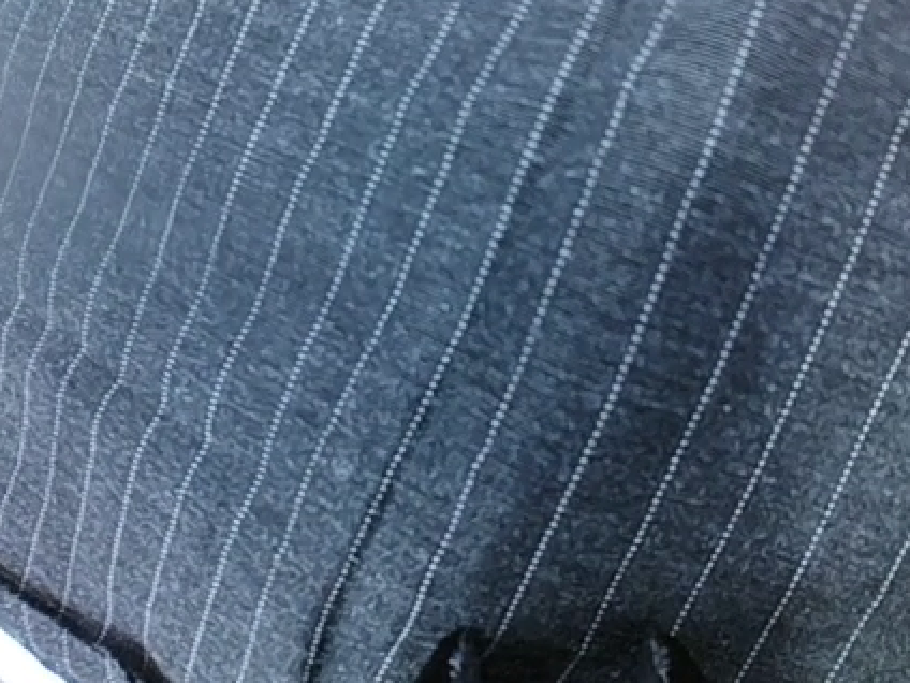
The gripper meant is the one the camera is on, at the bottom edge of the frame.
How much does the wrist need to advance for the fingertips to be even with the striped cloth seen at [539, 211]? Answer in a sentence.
The axial distance from the jaws to the striped cloth seen at [539, 211] is 1.1 inches.
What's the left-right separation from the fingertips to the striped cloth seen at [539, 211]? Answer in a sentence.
To line the gripper up with the striped cloth seen at [539, 211], it needs to move 0.1 inches to the left.
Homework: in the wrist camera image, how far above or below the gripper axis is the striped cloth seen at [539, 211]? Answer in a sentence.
Looking through the wrist camera, the vertical separation between the gripper's forward line and the striped cloth seen at [539, 211] is 2.3 inches up.
